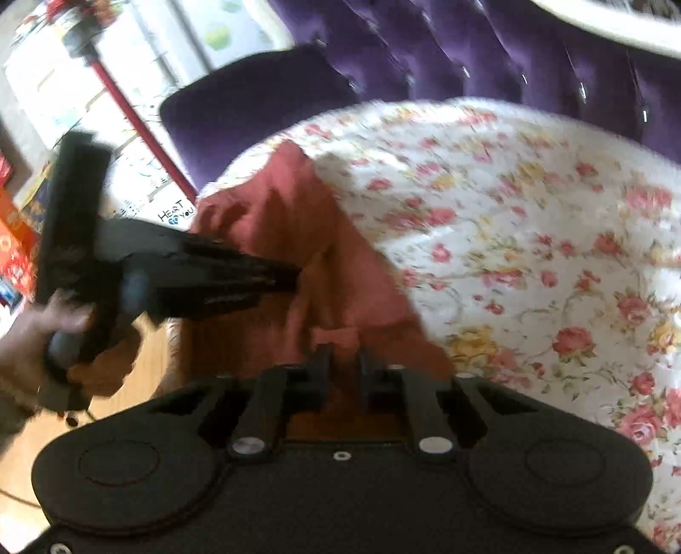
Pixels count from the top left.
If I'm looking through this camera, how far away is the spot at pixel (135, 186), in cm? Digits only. 109.1
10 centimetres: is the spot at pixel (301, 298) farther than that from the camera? Yes
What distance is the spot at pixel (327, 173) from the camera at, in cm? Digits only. 36.8
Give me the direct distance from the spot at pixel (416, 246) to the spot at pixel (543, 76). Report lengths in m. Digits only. 0.346
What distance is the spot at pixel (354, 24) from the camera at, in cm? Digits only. 44.6
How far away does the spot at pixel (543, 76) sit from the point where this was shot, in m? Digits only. 0.306
